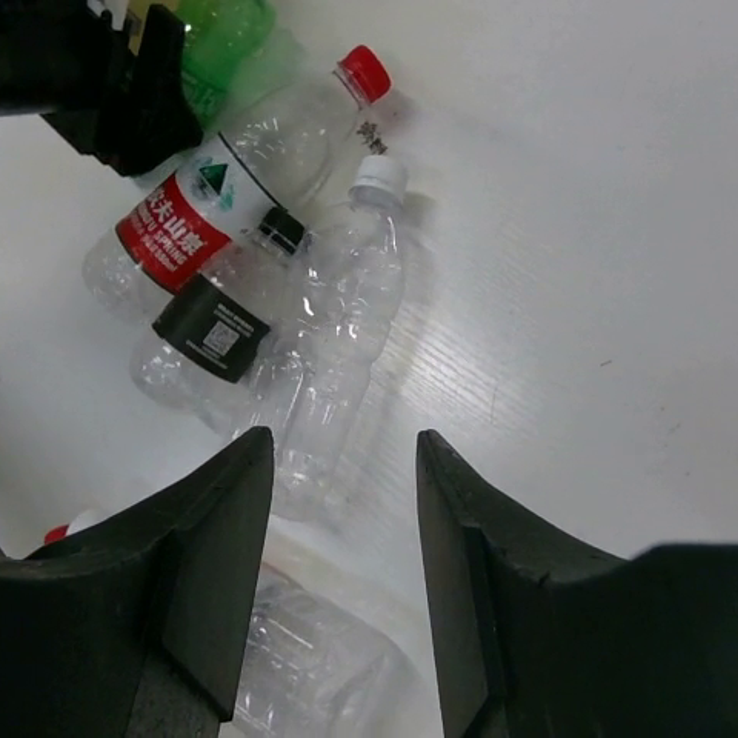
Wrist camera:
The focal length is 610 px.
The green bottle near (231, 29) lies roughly 36.4 cm from the fingertips.
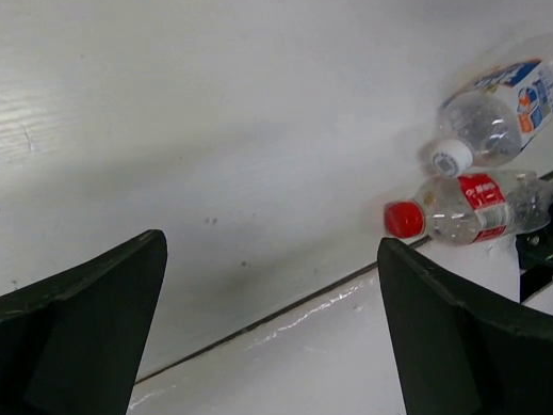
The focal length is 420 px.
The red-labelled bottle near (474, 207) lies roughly 25.3 cm from the fingertips.
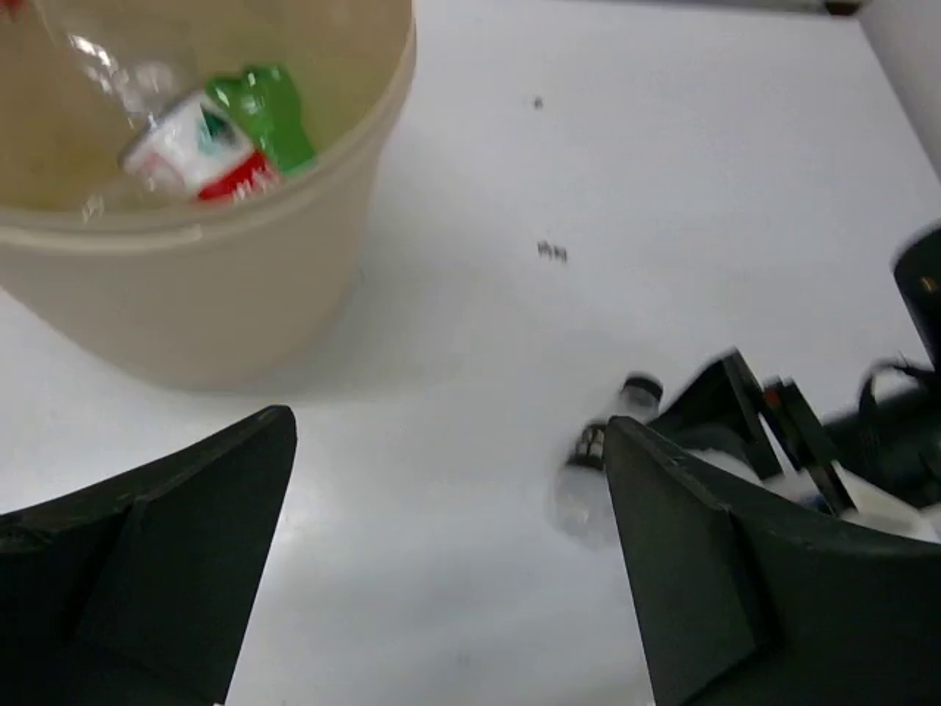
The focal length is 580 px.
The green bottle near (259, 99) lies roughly 30.8 cm from the fingertips.
